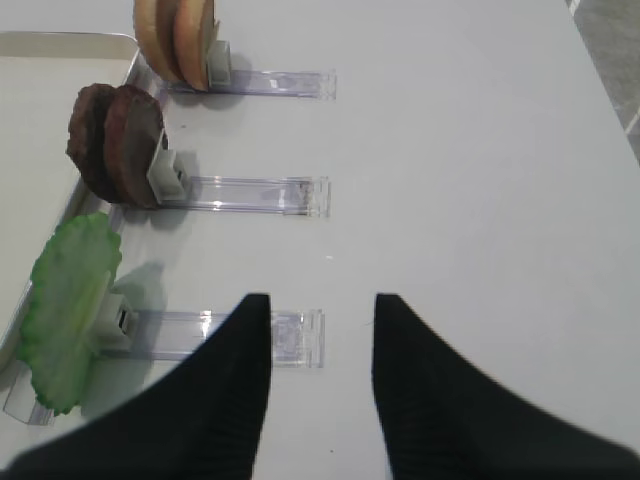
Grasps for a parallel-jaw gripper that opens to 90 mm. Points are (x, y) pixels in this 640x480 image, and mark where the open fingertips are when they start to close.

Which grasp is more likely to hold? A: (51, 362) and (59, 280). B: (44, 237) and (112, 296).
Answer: B

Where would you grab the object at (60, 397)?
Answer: [[29, 268], [122, 262]]

